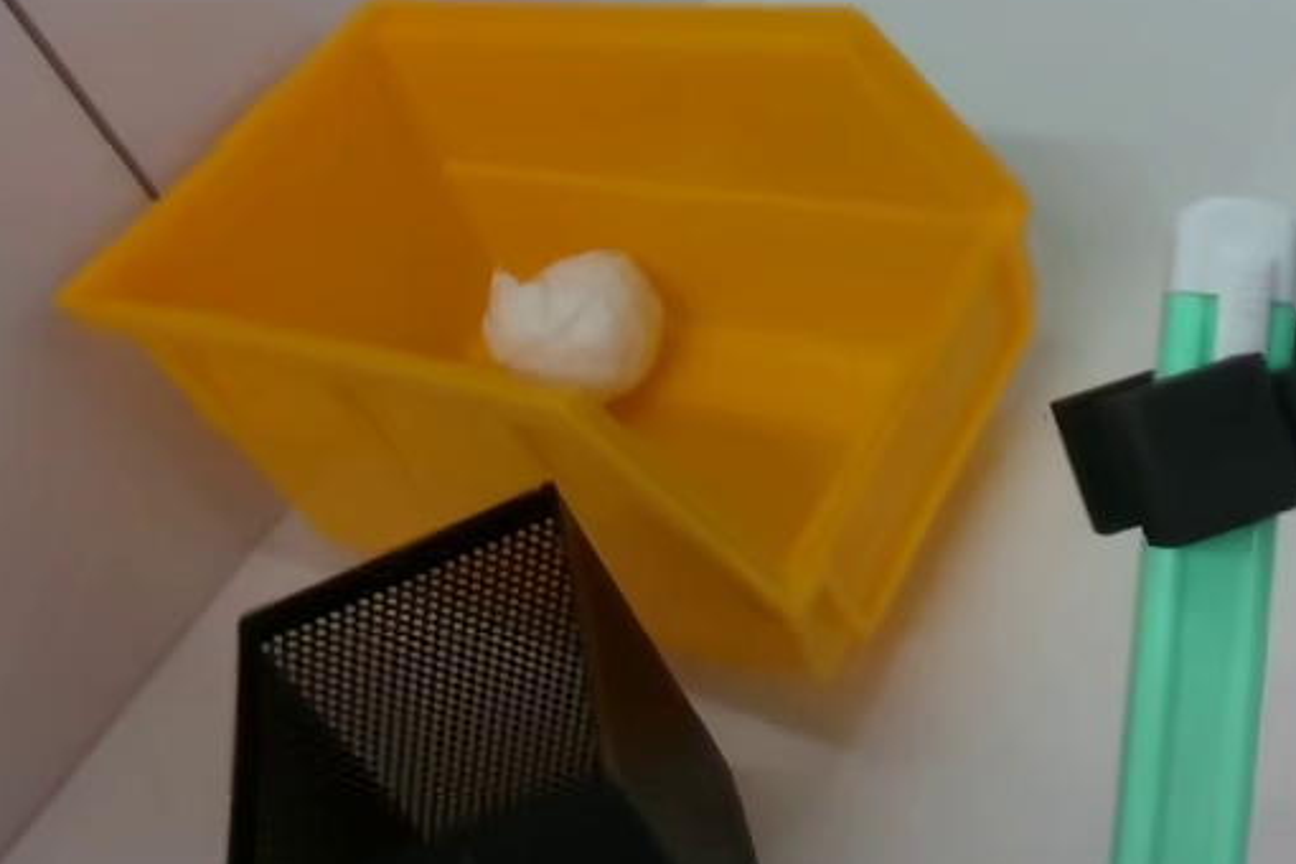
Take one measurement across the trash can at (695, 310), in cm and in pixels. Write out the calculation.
Real size ≈ 23.7 cm
Edges: (211, 152), (994, 408)
Size in pixels = sqrt((994 - 211)^2 + (408 - 152)^2) = 824 px
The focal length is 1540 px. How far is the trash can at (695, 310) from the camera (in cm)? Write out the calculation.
Depth = focal length * real size / size in pixels = 1540 * 23.7 / 824 = 44.3 cm
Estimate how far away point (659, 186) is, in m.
0.47
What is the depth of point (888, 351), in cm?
46.7
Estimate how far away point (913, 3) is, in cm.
62.3
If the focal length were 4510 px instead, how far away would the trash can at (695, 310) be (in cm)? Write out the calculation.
Depth = focal length * real size / size in pixels = 4510 * 23.7 / 824 = 129.7 cm
